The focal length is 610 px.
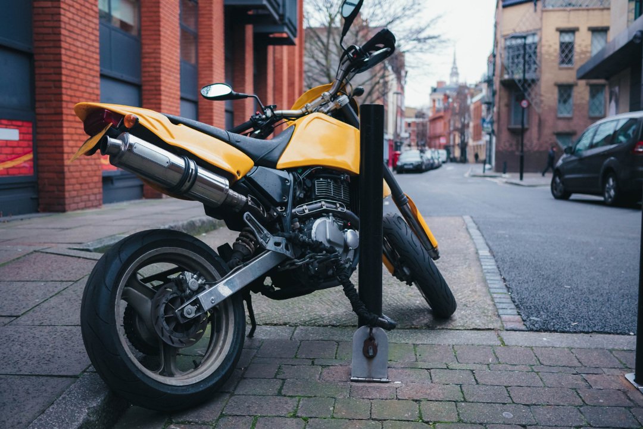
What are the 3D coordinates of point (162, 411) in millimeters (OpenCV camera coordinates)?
(-622, 768, 2365)

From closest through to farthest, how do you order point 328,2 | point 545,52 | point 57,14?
point 57,14, point 328,2, point 545,52

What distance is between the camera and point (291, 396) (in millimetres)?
2635

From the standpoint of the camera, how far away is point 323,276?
297 cm

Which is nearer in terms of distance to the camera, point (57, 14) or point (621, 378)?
point (621, 378)

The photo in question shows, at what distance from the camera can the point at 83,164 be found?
26.9ft

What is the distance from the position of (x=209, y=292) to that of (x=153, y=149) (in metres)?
0.63

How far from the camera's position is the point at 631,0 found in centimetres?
2138

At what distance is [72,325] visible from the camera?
3131mm

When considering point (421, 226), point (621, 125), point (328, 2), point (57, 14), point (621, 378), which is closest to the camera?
point (621, 378)

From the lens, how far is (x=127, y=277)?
230 centimetres

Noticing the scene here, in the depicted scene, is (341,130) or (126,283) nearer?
(126,283)

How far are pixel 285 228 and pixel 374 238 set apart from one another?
0.43m

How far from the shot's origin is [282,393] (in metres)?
2.67

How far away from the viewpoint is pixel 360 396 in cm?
262

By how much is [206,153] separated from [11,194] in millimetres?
5697

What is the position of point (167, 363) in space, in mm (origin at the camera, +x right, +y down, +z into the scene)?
(-634, 612, 2484)

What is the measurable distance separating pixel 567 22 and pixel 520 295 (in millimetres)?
41928

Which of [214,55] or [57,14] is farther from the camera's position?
[214,55]

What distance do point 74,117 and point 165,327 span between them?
6.25 metres

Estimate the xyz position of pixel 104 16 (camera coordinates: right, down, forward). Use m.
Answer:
(-3.43, -3.12, 9.56)

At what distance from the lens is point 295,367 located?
2986 mm

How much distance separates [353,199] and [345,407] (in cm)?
125
